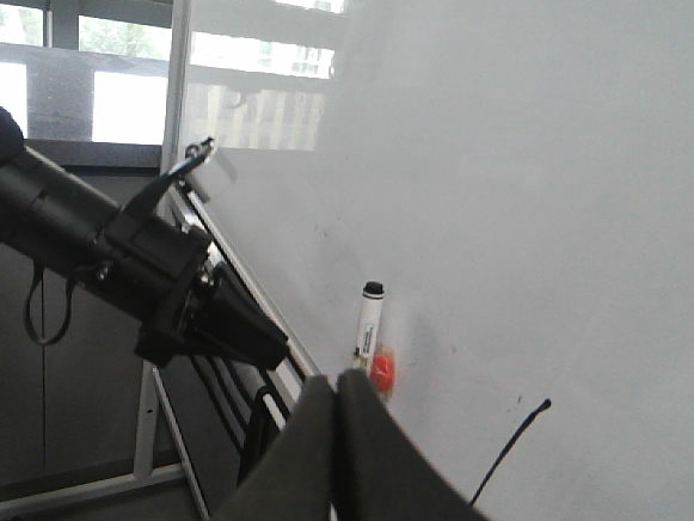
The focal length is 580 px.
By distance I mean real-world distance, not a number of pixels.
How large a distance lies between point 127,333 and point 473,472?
891mm

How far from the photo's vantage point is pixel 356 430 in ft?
0.289

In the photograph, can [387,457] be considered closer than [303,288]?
Yes

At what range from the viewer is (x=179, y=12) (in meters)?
0.800

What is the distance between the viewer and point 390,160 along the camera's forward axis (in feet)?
1.367

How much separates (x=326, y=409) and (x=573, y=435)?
0.238 meters

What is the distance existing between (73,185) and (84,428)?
992mm

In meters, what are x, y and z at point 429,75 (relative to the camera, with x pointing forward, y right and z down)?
(0.377, 0.053, -0.119)

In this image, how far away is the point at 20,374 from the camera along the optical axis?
3.460ft

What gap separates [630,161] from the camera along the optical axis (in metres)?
0.262

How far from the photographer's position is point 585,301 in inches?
11.16

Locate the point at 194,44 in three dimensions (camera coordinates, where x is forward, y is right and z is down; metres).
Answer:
(0.787, -0.206, -0.290)

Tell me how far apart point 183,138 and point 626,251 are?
0.722 meters

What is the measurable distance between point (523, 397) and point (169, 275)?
0.213 metres

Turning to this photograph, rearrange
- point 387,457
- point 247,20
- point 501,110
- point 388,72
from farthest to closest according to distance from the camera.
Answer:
1. point 247,20
2. point 388,72
3. point 501,110
4. point 387,457

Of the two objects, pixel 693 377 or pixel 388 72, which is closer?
pixel 693 377

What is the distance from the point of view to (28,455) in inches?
45.72

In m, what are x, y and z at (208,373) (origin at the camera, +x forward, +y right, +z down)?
(0.795, -0.188, 0.153)

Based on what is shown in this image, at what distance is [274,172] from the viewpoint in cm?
58.8

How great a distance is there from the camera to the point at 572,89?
0.286 metres

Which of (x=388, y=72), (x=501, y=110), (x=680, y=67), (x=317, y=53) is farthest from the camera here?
(x=317, y=53)

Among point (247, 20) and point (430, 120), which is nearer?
point (430, 120)

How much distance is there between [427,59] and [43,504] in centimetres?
124.6
